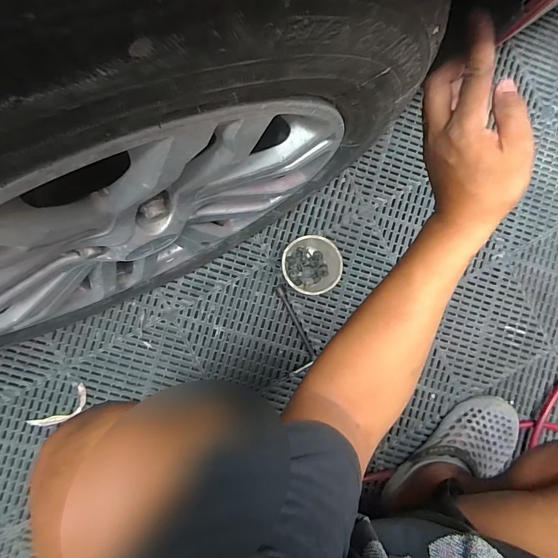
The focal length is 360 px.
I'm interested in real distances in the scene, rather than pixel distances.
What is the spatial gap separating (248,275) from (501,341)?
1.621ft

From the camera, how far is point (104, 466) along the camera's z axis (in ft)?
0.856

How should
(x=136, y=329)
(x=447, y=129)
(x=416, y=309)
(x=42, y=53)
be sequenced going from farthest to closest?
1. (x=136, y=329)
2. (x=416, y=309)
3. (x=447, y=129)
4. (x=42, y=53)

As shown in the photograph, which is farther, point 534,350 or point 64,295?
point 534,350

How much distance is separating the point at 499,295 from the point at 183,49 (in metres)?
0.730

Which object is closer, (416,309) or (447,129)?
(447,129)

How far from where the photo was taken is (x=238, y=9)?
0.360 feet

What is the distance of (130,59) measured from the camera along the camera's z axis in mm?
102

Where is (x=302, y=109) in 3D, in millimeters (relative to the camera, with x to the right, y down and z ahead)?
(14, -101, 215)

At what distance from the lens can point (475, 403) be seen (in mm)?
644

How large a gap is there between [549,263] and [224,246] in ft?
2.009

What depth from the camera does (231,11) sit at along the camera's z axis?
109 millimetres

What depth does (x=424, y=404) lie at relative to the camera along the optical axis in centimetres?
67.0

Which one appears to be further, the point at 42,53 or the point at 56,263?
the point at 56,263

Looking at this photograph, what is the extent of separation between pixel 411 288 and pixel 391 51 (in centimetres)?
20.5

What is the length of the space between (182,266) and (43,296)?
23.0 centimetres

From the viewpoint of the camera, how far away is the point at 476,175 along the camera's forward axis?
0.294 metres

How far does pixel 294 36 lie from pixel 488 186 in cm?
23.9

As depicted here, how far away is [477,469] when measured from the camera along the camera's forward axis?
1.927ft

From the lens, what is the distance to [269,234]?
2.110 ft

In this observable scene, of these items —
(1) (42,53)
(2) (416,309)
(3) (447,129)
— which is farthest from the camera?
(2) (416,309)

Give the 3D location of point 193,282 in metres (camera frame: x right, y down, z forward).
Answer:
(-0.149, 0.006, 0.633)

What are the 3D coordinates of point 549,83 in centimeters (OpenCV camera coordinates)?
(51.6, -37.3, 68.9)
